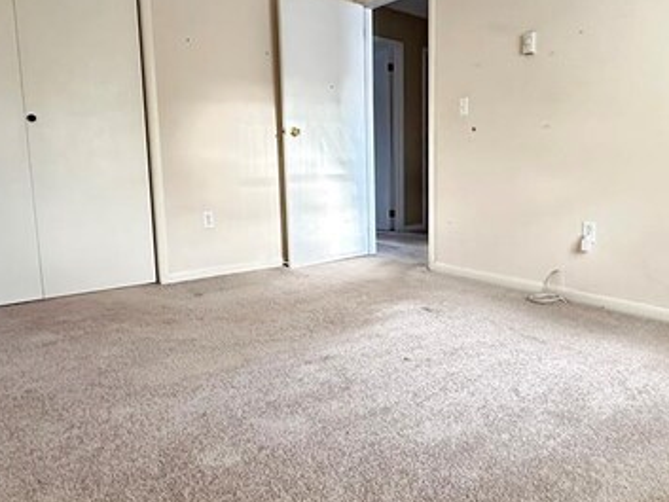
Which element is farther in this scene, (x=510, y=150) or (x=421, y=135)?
(x=421, y=135)

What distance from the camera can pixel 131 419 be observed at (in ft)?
4.95

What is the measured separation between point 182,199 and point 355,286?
1252mm

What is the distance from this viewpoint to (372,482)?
44.8 inches

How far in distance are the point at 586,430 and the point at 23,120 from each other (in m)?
2.99

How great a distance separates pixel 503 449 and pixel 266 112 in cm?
283

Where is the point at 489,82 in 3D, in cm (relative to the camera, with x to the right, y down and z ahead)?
(96, -103, 277)

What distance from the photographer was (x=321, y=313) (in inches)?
97.1

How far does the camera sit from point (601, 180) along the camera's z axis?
2.27m

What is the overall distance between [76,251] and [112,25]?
130 centimetres

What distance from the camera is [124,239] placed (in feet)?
10.2

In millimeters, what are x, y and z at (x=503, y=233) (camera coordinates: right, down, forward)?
(1050, -109, 2824)

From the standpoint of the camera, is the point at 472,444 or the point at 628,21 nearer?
the point at 472,444

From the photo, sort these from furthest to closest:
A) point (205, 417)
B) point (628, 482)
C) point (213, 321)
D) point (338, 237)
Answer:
point (338, 237), point (213, 321), point (205, 417), point (628, 482)

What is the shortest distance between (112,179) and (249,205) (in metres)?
0.84

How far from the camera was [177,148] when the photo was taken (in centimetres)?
317

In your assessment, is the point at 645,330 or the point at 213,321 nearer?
the point at 645,330

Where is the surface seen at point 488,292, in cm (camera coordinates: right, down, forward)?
(92, 24, 272)

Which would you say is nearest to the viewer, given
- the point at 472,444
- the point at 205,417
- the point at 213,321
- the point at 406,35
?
the point at 472,444

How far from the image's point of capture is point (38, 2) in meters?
2.71

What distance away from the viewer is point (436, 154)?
10.4ft

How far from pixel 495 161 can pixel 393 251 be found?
4.92ft

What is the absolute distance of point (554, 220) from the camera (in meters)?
2.52
